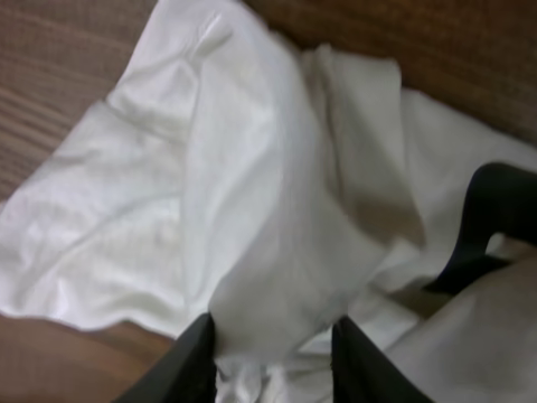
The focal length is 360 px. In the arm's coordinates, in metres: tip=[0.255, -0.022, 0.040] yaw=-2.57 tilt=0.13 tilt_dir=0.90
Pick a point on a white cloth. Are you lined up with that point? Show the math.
White cloth: pixel (245, 194)
Spot straight below the gripper: (291, 225)
Offset right in the picture ≈ -0.013 m
Offset up in the picture ≈ 0.023 m
Picture right, in the arm's axes = (cos(yaw), sin(yaw)) = (cos(-2.57), sin(-2.57)) = (-0.841, -0.541)
Picture up, in the arm's axes = (-sin(yaw), cos(yaw)) = (0.541, -0.841)
Move = offset right · picture right + offset up · picture up = -0.013 · (-0.841, -0.541) + 0.023 · (0.541, -0.841) = (0.023, -0.012) m
New position = tip + move = (0.255, -0.022) + (0.023, -0.012) = (0.278, -0.034) m
Length of the move = √(0.023² + (-0.012)²) = 0.026 m
Lined up (within 0.02 m)? 0.026 ≥ 0.02, so no
